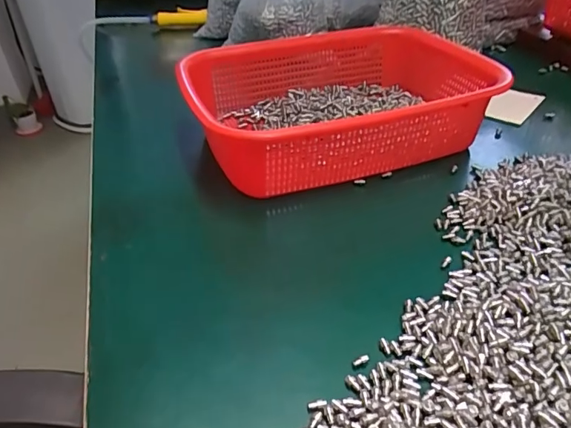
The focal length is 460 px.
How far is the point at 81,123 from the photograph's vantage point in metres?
2.397

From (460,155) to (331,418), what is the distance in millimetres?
303

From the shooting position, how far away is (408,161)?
1.369 ft

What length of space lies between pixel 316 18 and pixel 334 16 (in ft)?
0.106

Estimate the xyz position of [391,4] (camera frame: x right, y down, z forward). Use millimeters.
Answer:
(137, -272, 597)

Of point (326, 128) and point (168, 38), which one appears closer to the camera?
point (326, 128)

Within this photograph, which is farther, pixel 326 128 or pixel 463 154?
pixel 463 154

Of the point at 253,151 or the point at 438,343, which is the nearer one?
the point at 438,343

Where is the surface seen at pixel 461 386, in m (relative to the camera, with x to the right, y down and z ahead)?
(0.093, 0.091, 0.244)

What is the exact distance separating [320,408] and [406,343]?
2.60 inches

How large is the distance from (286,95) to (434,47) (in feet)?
0.544

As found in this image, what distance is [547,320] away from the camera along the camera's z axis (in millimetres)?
277

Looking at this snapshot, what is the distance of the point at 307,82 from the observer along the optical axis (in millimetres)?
538

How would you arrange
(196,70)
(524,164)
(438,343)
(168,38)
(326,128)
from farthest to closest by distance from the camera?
(168,38), (196,70), (524,164), (326,128), (438,343)

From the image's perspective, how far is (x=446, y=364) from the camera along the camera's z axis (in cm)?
25.6

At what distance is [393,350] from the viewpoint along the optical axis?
26.7 cm

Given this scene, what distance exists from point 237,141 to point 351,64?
10.10 inches

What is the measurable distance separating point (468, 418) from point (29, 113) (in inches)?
106.99

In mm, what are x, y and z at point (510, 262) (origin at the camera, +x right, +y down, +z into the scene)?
(158, 34, 322)

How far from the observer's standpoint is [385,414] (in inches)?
9.16

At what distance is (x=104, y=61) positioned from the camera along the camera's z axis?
1011 mm

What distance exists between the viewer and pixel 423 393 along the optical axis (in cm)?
24.4

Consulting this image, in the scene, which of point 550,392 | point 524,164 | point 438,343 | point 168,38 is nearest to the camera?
point 550,392
